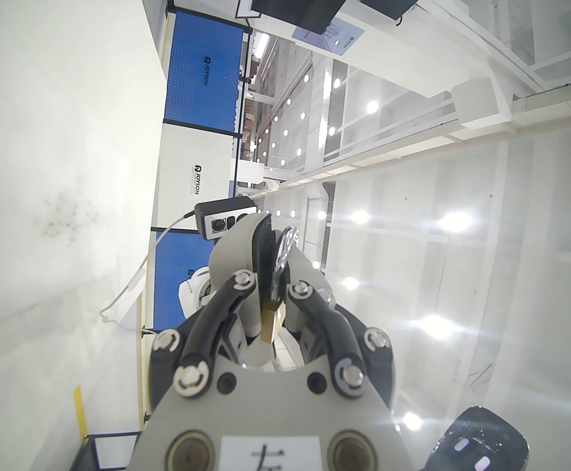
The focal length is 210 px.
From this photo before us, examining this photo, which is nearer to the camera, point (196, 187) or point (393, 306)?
point (196, 187)

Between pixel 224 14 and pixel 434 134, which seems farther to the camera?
pixel 434 134

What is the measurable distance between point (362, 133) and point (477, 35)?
4797mm

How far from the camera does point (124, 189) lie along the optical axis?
1.223ft

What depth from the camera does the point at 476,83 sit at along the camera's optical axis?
3.147 metres

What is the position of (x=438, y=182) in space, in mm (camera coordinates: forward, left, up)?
(5797, -4514, 1496)

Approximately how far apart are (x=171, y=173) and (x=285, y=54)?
10232mm

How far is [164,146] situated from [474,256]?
7001 mm

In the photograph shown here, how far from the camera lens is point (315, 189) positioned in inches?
389.22

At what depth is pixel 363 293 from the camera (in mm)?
8119

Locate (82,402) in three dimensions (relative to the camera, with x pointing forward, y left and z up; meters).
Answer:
(1.588, 1.611, -1.381)

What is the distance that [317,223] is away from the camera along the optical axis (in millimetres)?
9934

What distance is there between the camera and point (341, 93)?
819.2 cm

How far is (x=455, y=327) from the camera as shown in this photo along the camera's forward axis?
18.022 feet

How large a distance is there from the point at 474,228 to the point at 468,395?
4.431m

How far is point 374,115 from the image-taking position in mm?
6982
